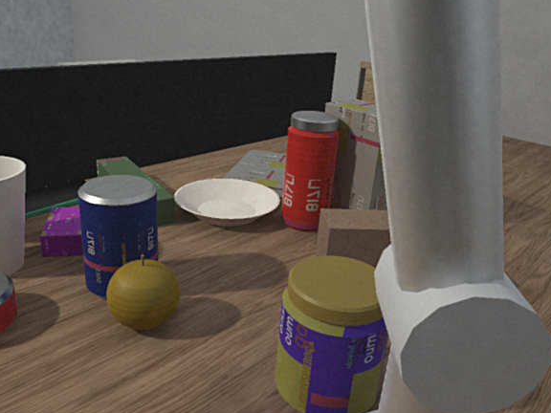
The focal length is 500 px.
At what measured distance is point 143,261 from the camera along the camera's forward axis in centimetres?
44.4

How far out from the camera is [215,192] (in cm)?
75.4

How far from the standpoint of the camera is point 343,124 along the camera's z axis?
2.145 ft

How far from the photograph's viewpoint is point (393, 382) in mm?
276

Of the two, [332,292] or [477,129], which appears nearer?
[477,129]

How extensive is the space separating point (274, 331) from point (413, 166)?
0.296 meters

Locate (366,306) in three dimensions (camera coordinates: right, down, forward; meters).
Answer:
(0.062, 0.068, 0.341)

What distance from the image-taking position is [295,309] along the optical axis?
359mm

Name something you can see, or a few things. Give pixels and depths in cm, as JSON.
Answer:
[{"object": "jar", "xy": [309, 168], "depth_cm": 63.5}]

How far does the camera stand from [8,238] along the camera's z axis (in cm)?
50.6

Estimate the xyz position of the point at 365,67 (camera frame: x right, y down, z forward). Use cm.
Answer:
(47.6, -73.4, 263.7)

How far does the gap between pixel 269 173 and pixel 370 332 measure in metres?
0.518

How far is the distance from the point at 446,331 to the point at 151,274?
0.923 ft

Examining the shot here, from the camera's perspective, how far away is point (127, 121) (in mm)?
1101

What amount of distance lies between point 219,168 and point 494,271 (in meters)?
0.692

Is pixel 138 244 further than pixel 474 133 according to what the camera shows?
Yes

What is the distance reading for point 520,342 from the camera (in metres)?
0.229
